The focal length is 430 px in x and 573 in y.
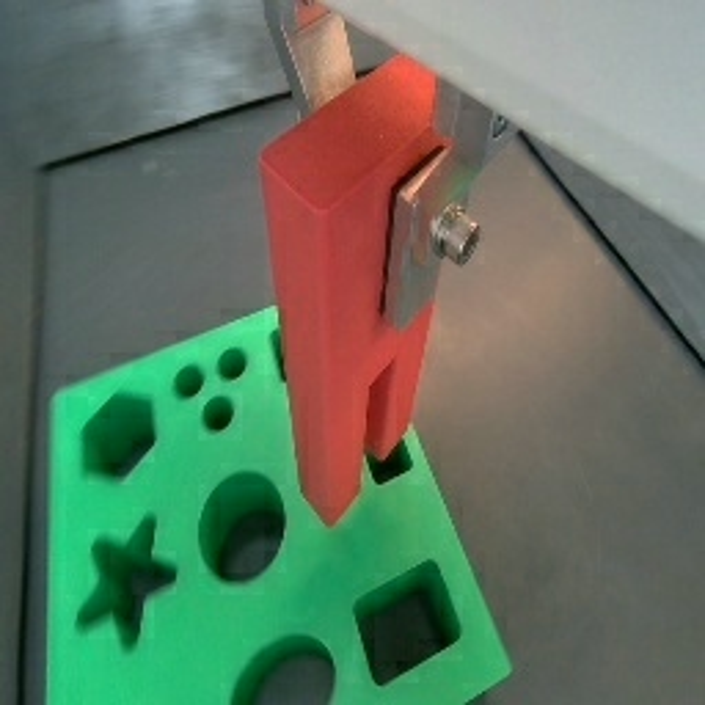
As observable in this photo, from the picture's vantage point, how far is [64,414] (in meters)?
0.30

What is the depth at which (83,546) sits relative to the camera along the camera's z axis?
10.08 inches

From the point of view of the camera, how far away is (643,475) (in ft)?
1.05

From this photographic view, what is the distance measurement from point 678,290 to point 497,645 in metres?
0.32

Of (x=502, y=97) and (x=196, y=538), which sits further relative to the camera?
(x=196, y=538)

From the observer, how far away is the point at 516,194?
46.2 cm

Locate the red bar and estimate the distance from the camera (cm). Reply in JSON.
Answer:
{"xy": [345, 304], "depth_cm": 12.6}

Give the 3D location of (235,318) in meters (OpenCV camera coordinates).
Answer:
(-0.099, -0.026, 0.393)

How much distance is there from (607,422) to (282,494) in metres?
0.26

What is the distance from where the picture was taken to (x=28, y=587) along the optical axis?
0.960ft

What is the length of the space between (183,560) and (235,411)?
0.256 feet

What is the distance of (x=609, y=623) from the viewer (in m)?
0.28

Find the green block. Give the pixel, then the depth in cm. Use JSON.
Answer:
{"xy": [166, 552], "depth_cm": 25.4}

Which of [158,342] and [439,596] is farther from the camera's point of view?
[158,342]

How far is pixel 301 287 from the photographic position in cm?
12.2

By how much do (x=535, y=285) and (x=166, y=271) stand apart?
355mm

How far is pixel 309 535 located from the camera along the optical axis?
0.843ft

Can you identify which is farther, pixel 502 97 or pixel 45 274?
pixel 45 274

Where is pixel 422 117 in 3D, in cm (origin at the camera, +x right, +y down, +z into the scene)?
(2.1, -4.8, 11.5)
